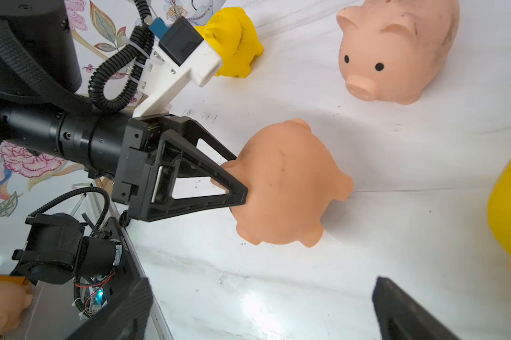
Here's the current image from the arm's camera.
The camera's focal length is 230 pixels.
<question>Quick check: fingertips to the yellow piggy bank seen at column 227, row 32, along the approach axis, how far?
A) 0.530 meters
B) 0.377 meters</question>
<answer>B</answer>
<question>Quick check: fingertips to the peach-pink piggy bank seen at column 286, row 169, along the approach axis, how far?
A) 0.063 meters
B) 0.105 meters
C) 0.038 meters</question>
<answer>B</answer>
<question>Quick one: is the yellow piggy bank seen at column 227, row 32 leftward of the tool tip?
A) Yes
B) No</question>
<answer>A</answer>
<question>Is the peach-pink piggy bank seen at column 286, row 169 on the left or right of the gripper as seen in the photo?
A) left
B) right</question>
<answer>B</answer>
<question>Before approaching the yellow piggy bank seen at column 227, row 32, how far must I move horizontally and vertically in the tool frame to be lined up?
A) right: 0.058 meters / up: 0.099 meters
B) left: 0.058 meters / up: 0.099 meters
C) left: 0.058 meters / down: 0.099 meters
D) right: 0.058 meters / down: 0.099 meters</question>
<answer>B</answer>
